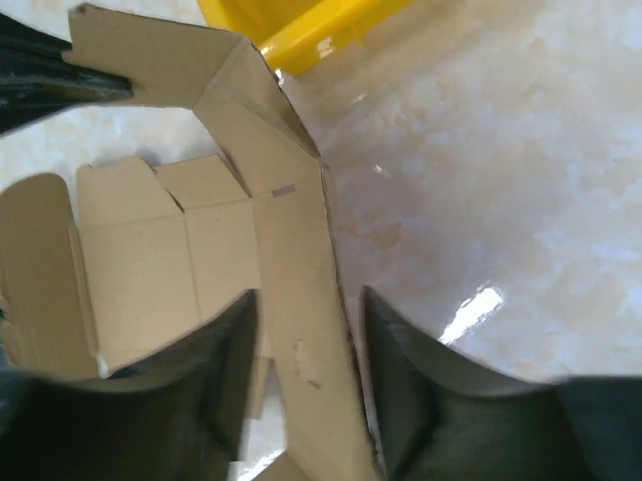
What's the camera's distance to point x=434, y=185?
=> ~0.235m.
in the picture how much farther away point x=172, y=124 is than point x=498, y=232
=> ~0.051m.
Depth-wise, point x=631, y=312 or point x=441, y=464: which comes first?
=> Point x=441, y=464.
